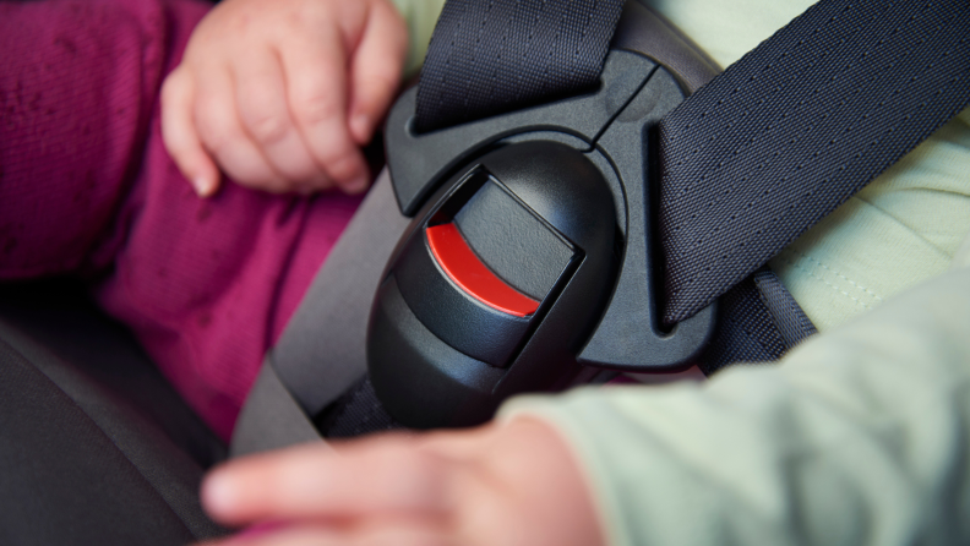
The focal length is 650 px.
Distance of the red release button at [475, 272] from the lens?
Around 0.137 metres.
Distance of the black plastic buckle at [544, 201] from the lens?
Around 0.136 metres.
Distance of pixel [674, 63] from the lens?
Around 0.149 metres.
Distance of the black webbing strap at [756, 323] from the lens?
Around 0.140 metres.
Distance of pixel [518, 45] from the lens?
Around 0.152 metres.
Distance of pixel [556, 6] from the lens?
Around 0.152 metres.
